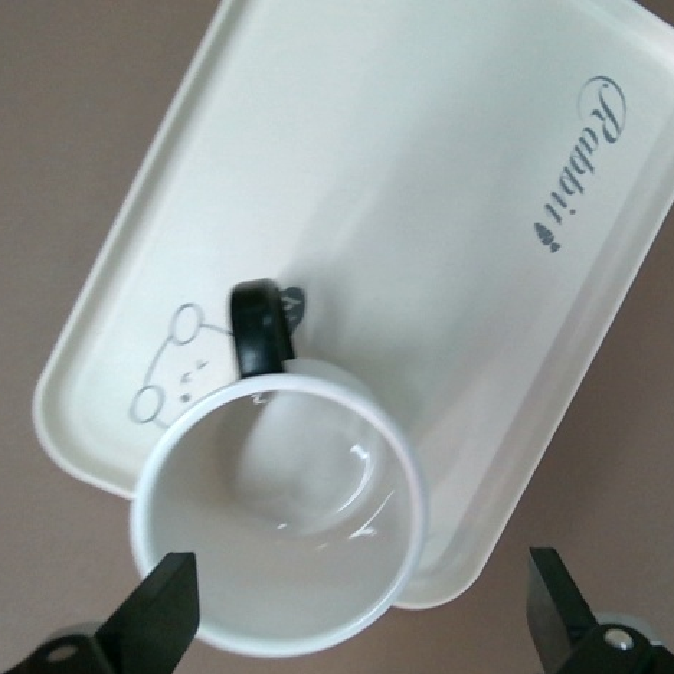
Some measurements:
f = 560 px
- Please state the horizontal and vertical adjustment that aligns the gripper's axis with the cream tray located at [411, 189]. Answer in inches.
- Right 0.6 inches and up 5.1 inches.
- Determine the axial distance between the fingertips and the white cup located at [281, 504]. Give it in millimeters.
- 97 millimeters.
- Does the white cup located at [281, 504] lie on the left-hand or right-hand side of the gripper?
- Left.
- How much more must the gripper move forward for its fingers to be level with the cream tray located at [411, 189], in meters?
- 0.111 meters.
